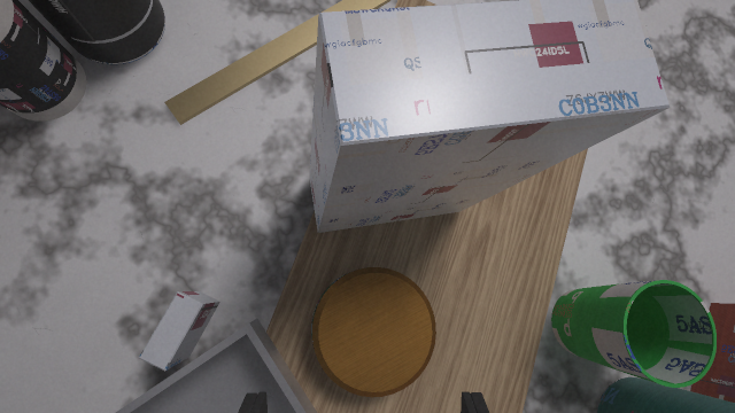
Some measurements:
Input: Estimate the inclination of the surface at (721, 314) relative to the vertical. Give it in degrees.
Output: roughly 0°
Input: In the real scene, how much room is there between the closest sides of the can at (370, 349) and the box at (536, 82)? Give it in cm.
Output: roughly 3.3cm
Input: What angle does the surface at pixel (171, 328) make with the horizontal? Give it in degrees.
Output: roughly 0°
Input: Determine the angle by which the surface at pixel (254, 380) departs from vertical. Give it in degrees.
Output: roughly 90°
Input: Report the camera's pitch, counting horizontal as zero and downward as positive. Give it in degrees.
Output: roughly 76°
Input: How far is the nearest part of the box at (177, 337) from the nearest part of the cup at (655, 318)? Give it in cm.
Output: roughly 25.1cm
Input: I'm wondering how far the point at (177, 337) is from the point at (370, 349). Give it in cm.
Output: roughly 11.9cm
